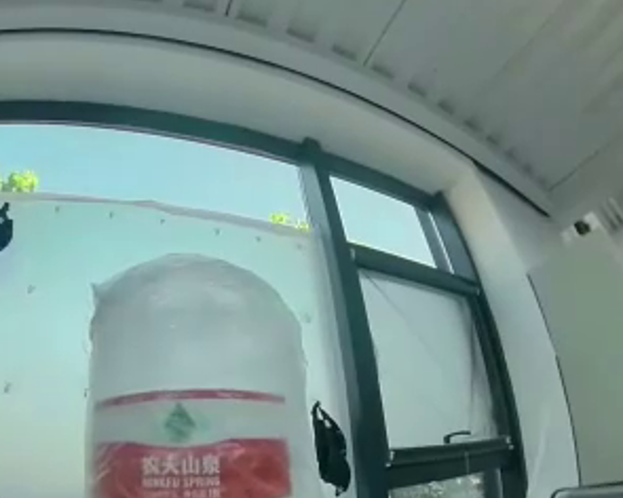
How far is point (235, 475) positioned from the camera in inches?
8.23

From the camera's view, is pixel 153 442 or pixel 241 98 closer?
pixel 153 442

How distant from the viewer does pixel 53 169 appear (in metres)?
1.088

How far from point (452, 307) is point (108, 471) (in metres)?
1.693

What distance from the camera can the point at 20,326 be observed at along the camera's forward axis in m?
0.668

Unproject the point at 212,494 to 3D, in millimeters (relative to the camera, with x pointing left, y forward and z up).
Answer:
(71, 190, -189)

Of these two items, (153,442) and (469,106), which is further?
(469,106)

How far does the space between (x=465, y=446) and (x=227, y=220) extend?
4.262 ft

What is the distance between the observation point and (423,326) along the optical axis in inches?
55.70

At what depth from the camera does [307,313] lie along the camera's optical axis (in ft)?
3.869

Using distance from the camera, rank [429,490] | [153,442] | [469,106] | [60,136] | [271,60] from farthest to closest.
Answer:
[469,106] → [271,60] → [60,136] → [429,490] → [153,442]

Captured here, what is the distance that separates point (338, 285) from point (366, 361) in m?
0.305

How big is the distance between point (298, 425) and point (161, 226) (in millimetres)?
1019

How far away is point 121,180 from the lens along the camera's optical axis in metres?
1.200

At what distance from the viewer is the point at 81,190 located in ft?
3.540

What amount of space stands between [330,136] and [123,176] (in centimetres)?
106.6

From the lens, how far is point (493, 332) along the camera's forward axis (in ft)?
5.249

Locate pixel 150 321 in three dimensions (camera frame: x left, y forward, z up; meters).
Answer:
(0.150, 0.271, -0.063)

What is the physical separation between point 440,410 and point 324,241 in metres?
0.840

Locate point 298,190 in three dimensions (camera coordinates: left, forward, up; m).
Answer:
(0.058, 1.662, 0.290)

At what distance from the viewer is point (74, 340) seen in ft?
2.383

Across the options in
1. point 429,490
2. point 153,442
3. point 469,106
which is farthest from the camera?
point 469,106

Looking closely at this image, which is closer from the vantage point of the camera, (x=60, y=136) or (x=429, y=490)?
(x=429, y=490)
